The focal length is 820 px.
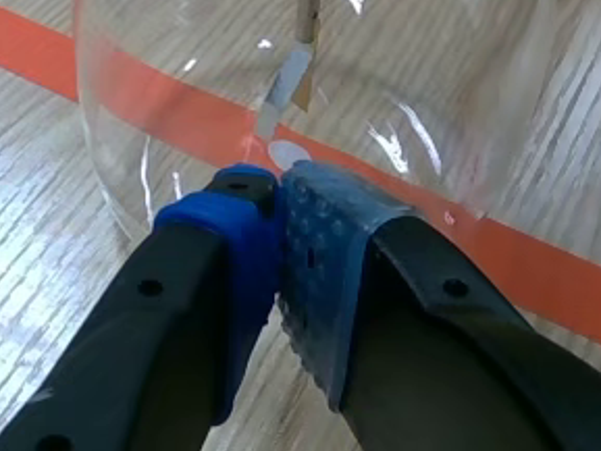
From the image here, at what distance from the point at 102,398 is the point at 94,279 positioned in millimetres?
104

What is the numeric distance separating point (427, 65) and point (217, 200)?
124 millimetres

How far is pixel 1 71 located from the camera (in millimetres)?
218

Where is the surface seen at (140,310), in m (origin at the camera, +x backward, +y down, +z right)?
(-0.099, 0.010, -0.020)

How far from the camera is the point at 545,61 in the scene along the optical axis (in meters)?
0.24

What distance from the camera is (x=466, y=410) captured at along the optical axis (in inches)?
3.81

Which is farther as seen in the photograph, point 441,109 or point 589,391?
point 441,109

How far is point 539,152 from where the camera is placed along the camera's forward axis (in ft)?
0.71

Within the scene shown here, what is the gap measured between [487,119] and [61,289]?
120 mm

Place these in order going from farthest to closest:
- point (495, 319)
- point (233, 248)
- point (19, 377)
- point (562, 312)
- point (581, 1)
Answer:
point (581, 1)
point (562, 312)
point (19, 377)
point (233, 248)
point (495, 319)

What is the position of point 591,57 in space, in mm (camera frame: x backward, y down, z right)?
(-241, -49, 83)

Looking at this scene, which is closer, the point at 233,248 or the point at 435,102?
the point at 233,248

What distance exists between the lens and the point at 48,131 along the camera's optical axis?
0.21 metres

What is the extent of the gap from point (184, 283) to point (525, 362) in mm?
42

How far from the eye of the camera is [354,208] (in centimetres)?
12.2

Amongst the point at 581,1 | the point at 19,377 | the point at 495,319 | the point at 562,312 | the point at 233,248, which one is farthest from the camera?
the point at 581,1

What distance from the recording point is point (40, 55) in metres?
0.22

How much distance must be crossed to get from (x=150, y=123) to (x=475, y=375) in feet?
0.43

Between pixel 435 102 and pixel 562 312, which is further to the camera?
pixel 435 102

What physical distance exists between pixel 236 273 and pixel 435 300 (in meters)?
0.03

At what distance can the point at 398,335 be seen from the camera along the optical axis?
0.11 m

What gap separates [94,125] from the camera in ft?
0.67

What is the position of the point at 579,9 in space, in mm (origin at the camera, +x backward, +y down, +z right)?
(-253, -66, 84)
